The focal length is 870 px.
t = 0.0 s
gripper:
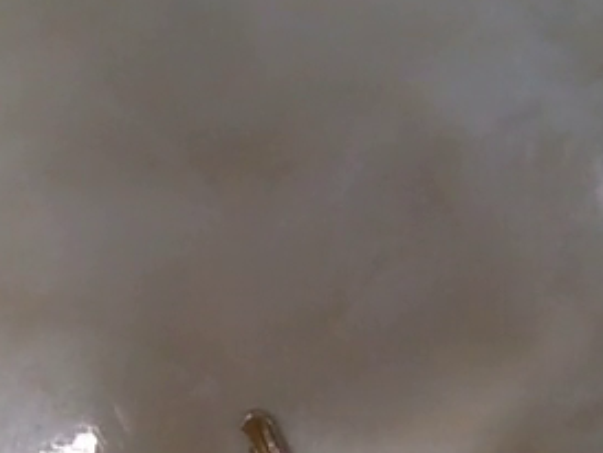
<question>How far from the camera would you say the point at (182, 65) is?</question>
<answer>Approx. 8.2 centimetres.</answer>
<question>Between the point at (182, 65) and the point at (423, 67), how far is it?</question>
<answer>Approx. 2.2 centimetres.</answer>
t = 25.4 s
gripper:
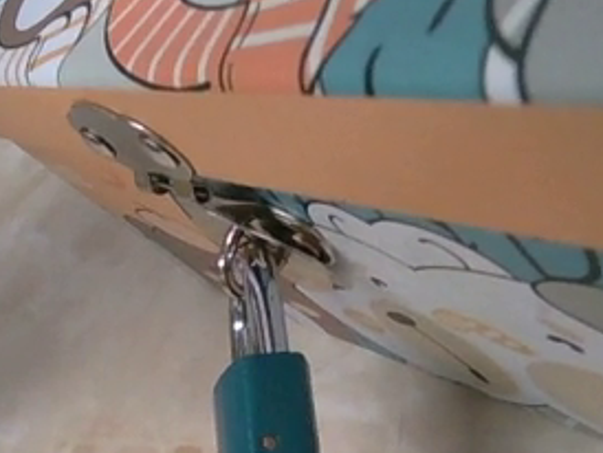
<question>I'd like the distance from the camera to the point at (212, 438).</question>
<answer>Approx. 16.2 centimetres.</answer>
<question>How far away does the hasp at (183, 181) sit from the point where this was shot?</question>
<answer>Approx. 9.8 centimetres.</answer>
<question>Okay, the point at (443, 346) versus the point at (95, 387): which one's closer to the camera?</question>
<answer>The point at (443, 346).</answer>
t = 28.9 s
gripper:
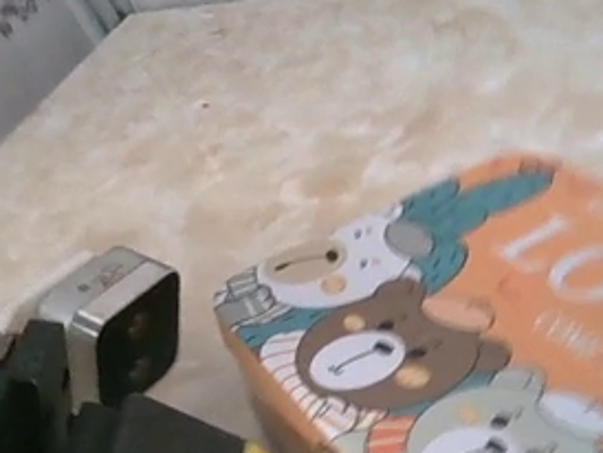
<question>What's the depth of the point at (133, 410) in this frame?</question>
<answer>Approx. 21.1 centimetres.</answer>
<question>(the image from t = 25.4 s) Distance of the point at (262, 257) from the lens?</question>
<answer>Approx. 10.2 centimetres.</answer>
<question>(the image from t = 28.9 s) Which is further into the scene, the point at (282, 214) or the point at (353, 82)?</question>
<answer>The point at (353, 82).</answer>
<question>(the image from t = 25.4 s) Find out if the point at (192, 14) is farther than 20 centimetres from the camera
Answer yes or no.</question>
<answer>No.</answer>
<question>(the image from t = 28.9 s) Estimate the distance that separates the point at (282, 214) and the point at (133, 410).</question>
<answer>Approx. 27.0 centimetres.</answer>
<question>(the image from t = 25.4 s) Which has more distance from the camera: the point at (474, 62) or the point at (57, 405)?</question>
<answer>The point at (57, 405).</answer>
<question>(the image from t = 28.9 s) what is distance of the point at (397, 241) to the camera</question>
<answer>Approx. 28.8 centimetres.</answer>
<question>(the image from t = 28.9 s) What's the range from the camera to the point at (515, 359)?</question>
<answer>Approx. 22.7 centimetres.</answer>
